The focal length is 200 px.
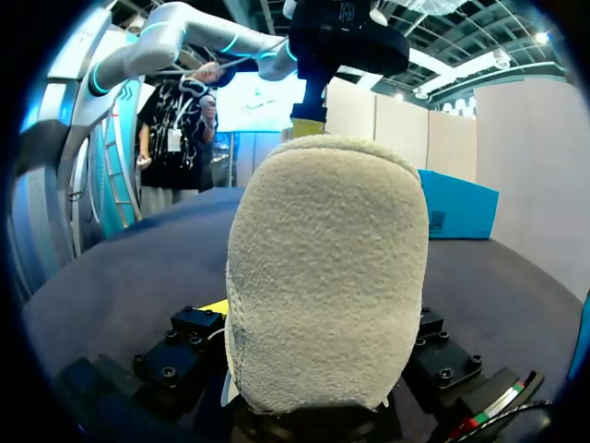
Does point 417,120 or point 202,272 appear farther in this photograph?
point 417,120

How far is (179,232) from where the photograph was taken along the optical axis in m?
0.301

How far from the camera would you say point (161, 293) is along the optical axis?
14.8 cm

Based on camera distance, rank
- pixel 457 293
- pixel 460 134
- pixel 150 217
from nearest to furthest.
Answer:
pixel 457 293
pixel 150 217
pixel 460 134

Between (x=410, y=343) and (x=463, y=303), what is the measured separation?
0.629ft

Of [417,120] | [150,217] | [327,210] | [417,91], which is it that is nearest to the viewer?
[327,210]

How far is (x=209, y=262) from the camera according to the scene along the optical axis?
21.9 centimetres

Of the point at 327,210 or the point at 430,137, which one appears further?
the point at 430,137

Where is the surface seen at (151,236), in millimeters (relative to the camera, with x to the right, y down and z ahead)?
(-282, 18, 267)

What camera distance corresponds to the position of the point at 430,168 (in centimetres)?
203.9

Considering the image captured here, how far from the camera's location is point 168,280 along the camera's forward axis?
169 millimetres

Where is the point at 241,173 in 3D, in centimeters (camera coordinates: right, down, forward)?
(-75.6, -60.9, 204.8)

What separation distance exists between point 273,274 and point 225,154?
2.237 meters

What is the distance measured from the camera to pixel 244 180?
2.077m

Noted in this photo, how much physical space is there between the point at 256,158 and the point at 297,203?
7.144 feet

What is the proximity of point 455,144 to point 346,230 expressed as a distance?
7.864 feet

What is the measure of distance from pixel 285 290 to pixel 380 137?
2348 mm

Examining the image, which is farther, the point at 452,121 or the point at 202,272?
the point at 452,121

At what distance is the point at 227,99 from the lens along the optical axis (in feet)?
4.740

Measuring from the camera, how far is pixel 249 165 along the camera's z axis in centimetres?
203.2

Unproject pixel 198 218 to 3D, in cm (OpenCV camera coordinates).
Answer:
(-24.4, -1.9, 38.5)

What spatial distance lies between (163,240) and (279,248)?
31.7cm

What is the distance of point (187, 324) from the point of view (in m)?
0.065
